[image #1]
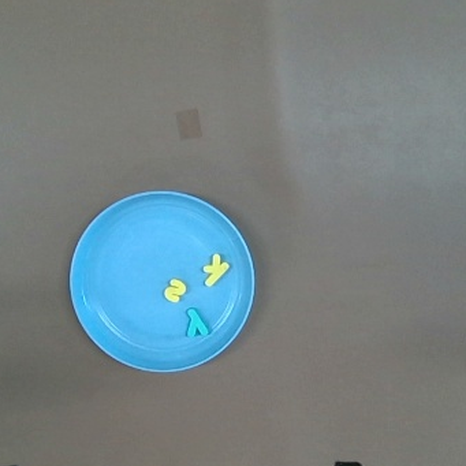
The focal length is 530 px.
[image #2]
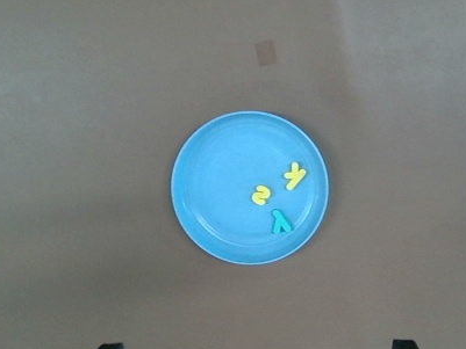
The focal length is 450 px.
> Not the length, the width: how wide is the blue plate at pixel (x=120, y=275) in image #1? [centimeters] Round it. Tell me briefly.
20 cm or so.
